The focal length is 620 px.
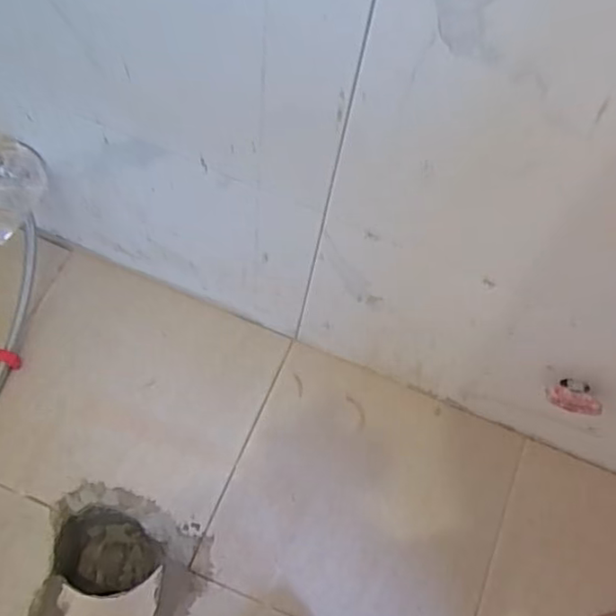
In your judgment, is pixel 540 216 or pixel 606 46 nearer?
pixel 606 46

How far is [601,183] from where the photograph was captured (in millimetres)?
370

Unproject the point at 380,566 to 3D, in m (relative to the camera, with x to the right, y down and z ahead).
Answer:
(0.078, 0.279, 0.656)

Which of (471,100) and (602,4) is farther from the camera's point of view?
(471,100)

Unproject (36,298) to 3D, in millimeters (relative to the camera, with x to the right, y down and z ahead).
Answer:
(-320, -10, 730)

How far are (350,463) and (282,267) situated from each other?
24.3 cm

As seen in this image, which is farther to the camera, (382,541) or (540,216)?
(382,541)

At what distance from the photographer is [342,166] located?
45.4 cm

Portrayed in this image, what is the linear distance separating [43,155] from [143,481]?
1.142 feet

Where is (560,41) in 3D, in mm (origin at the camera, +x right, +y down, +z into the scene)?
(122, -128, 310)

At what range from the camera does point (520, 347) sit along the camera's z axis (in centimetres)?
55.8

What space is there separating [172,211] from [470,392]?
374 mm

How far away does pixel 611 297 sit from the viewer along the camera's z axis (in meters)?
0.46

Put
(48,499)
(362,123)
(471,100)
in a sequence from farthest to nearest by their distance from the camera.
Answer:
(48,499), (362,123), (471,100)

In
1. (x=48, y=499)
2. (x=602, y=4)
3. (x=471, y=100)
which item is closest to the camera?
(x=602, y=4)

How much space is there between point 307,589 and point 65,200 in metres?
0.48

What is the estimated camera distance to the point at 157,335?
738mm

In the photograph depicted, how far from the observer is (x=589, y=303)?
47.3cm

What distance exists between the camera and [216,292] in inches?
28.44

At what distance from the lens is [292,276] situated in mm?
624

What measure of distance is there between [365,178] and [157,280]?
39.3 centimetres

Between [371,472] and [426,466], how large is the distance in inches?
2.60

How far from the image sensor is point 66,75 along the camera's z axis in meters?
0.49
